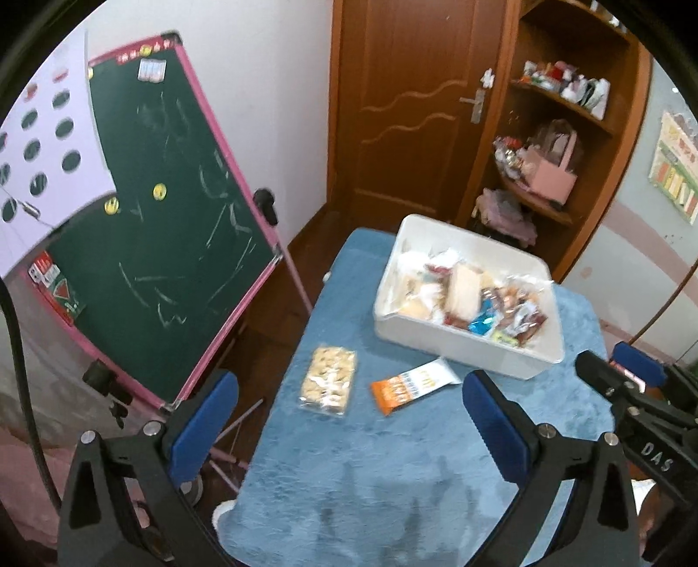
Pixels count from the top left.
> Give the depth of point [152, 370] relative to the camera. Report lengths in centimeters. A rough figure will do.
41 cm
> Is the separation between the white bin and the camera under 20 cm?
no
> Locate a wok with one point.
I can't find the wok in this picture.
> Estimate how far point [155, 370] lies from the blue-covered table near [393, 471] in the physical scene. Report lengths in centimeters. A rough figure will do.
46 cm
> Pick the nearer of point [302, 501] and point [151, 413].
point [302, 501]
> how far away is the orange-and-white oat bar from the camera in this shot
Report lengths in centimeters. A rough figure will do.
36 cm
